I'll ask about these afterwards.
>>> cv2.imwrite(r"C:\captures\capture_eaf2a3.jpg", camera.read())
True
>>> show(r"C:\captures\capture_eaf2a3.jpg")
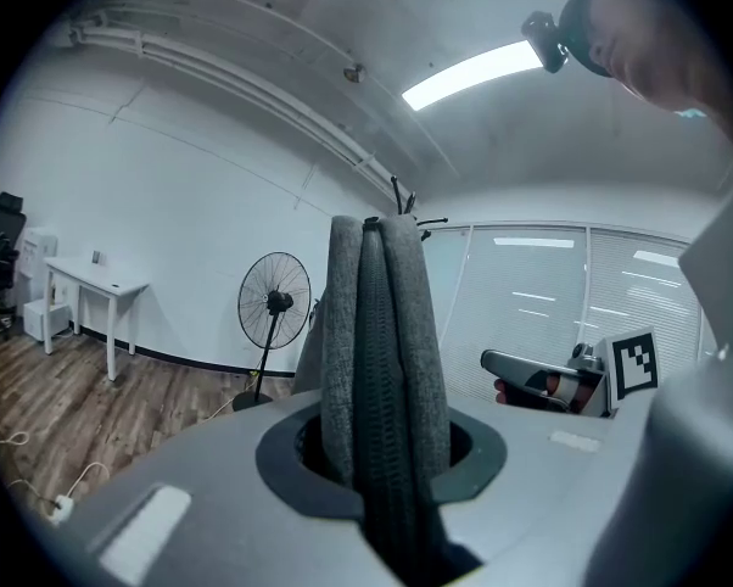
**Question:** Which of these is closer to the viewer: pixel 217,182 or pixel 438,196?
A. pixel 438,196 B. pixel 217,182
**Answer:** B.

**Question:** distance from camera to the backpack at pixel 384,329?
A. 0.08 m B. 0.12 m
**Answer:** A.

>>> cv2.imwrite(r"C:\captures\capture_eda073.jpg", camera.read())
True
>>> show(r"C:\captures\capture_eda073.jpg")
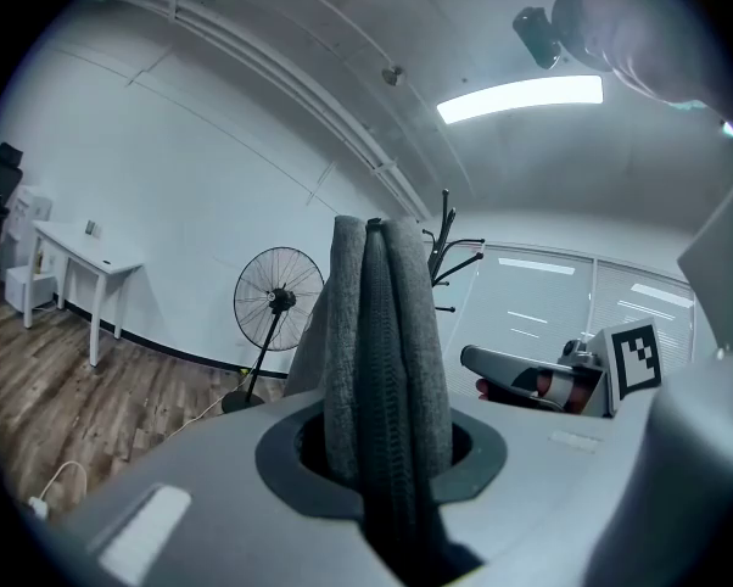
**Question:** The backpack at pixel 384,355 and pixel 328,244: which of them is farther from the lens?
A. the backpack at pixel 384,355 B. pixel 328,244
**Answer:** B.

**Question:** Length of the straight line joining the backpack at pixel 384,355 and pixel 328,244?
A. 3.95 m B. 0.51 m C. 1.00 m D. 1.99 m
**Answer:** D.

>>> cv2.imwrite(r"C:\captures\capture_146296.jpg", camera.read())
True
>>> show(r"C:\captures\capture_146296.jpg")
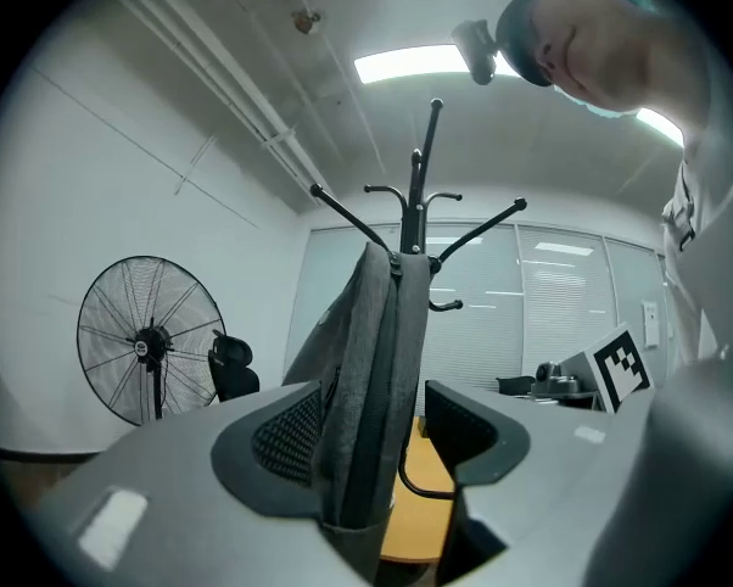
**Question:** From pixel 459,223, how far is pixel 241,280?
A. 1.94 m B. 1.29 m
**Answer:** A.

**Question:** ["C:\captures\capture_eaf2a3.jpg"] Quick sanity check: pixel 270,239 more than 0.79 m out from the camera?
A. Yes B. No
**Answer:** A.

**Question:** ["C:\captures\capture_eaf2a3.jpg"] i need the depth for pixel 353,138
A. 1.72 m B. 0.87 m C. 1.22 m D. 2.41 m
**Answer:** A.

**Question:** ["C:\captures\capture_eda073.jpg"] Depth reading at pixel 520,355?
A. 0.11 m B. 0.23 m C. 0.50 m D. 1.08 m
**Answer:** D.

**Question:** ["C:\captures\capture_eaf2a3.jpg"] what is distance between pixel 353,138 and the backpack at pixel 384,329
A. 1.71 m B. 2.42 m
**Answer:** B.

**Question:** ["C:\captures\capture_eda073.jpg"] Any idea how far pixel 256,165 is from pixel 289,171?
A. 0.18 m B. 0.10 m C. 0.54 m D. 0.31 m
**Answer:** D.

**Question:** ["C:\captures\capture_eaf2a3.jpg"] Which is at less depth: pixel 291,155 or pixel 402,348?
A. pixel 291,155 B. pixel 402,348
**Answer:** B.

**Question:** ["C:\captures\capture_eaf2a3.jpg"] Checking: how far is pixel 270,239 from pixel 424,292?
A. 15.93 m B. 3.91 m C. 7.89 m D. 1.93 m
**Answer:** D.

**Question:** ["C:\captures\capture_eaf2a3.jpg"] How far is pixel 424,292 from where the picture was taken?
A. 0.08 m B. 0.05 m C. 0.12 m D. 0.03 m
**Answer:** A.

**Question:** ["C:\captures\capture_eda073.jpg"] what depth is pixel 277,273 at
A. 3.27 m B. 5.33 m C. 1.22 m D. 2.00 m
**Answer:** C.

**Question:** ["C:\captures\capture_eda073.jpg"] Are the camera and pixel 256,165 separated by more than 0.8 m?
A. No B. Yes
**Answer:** B.

